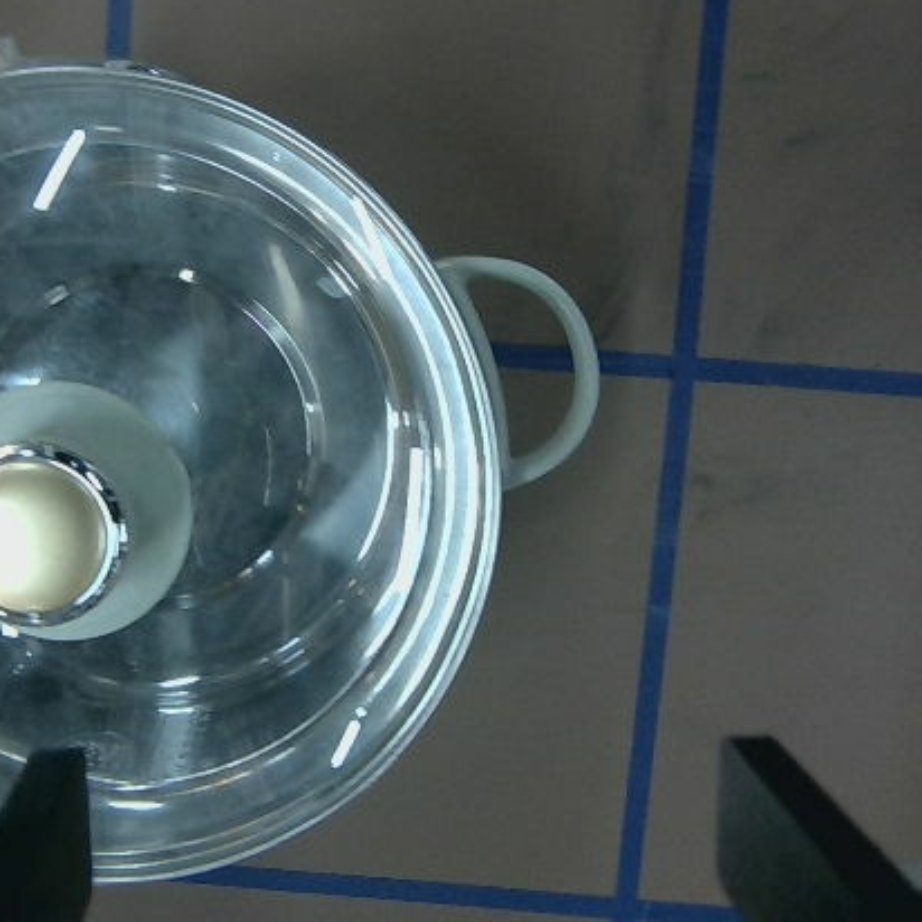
Operator: What lateral offset do the fingertips have to make up to be aligned with the lid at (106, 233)? (Unit: millimetres)
Robot: Left: 83 millimetres
Operator: In the direction the gripper is pointing, how far off is the lid? (Unit: millimetres)
Robot: 192 millimetres
